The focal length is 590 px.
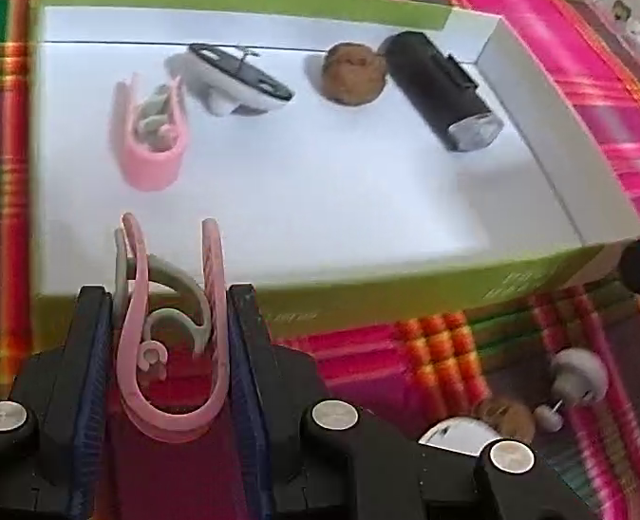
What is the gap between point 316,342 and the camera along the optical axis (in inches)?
7.49

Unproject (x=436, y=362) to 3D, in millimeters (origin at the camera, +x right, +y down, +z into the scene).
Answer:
(42, 36, 202)

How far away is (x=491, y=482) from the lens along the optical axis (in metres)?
0.072

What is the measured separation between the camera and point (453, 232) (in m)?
0.239

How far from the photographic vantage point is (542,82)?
275mm

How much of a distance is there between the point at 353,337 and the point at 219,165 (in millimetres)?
81

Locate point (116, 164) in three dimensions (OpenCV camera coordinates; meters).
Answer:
(-0.073, -0.034, 0.198)

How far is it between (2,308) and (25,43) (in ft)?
0.420

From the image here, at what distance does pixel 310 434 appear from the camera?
0.080 m

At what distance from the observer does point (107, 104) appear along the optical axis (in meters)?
0.211

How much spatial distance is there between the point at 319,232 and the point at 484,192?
90 millimetres

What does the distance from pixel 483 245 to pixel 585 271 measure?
47mm

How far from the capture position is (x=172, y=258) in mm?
186

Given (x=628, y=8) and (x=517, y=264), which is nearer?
(x=517, y=264)

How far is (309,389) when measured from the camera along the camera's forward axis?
91 millimetres

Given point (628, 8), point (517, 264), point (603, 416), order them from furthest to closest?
point (628, 8), point (603, 416), point (517, 264)

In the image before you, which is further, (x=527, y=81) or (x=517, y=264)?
(x=527, y=81)

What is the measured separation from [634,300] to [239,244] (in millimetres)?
196

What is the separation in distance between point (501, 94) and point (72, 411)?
28.6cm

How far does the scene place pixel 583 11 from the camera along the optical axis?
1.474ft

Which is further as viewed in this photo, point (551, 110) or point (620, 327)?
point (551, 110)

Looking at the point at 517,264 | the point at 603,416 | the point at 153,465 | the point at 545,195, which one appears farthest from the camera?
the point at 545,195

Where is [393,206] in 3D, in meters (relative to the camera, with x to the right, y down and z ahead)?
(0.030, -0.021, 0.235)
